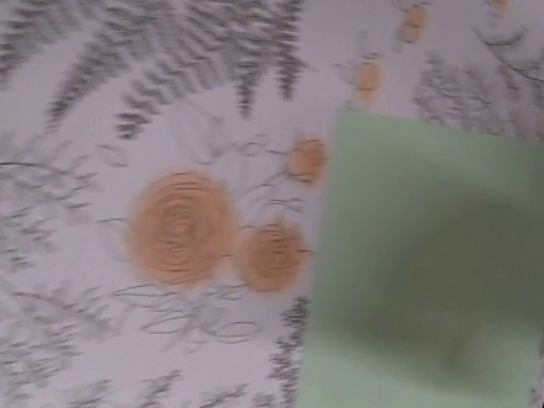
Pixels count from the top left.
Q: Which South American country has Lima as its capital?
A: Peru
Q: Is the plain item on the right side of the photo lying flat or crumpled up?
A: Lying flat
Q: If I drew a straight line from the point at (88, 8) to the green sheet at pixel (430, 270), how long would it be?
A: approx. 19.6 cm
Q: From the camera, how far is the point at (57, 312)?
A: approx. 17.3 cm
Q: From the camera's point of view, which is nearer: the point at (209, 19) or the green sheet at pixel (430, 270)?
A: the point at (209, 19)
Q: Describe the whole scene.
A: A slightly blurry view shows a pale surface decorated with orange round flowers, outlined leaves and grey fern fronds. A plain light green sheet covers much of the right side, with a soft dark shadow falling across it.
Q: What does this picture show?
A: A plain pale green sheet lies on a light surface printed with orange flowers and dark fern-like leaves.
